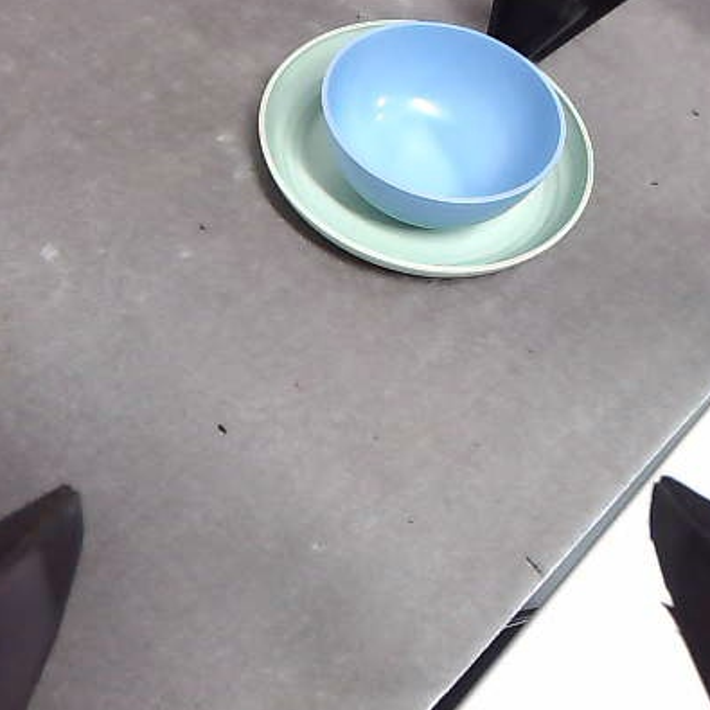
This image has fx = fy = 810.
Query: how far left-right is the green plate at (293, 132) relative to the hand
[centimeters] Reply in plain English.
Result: The left/right displacement of the green plate relative to the tool tip is 4.6 centimetres to the left.
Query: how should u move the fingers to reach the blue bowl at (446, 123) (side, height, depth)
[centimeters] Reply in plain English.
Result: I can touch the blue bowl with my fingertips by moving 4.7 centimetres to the right, 0.1 centimetres up and 41.5 centimetres forward.
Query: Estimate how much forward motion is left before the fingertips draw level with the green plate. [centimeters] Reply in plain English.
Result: For the fingertips to be even with the green plate, the arm must advance 38.9 centimetres.
